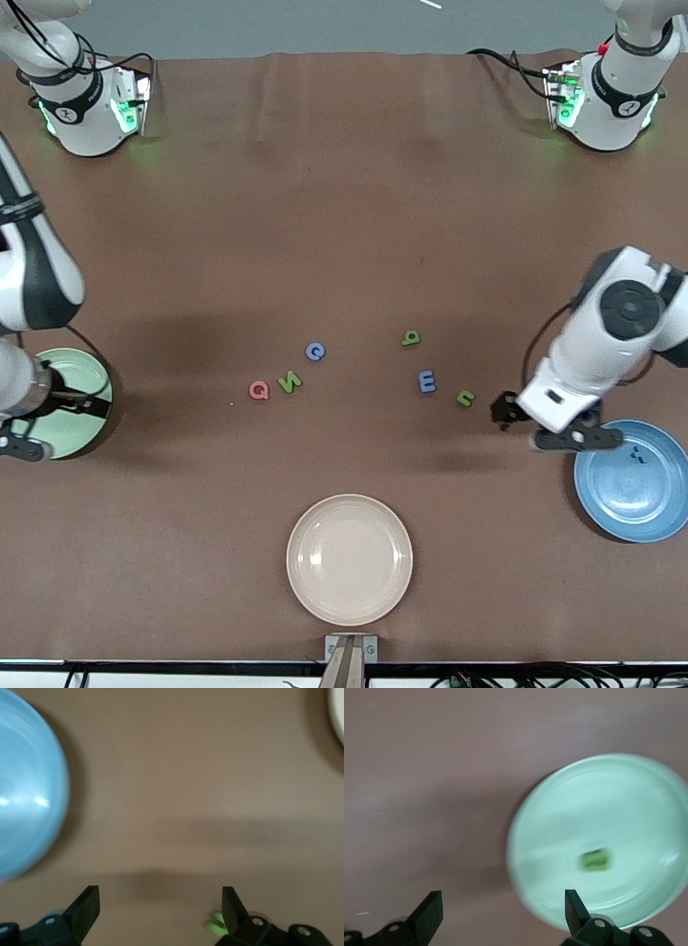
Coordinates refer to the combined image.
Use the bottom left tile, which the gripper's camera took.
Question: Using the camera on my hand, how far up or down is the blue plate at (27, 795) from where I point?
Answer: Aligning the fingers with the blue plate at (27, 795), as seen in the wrist camera, takes a vertical move of 8.2 centimetres up.

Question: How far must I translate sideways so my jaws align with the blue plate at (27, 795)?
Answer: The sideways correction needed to align the end effector with the blue plate at (27, 795) is 14.2 centimetres to the left.

